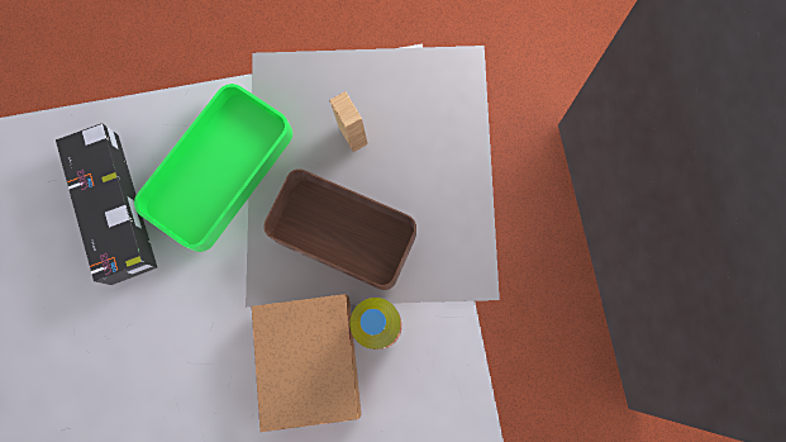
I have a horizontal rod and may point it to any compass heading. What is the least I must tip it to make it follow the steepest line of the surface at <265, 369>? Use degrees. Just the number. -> 0
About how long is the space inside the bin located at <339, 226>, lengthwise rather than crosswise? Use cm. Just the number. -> 19
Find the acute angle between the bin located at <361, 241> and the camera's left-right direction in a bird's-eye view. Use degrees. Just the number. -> 24
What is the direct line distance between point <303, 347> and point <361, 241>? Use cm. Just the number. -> 17
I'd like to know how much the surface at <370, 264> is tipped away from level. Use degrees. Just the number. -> 0
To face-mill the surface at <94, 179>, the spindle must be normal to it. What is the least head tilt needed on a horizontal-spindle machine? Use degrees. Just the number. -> 90
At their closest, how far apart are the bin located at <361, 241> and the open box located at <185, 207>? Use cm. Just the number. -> 5
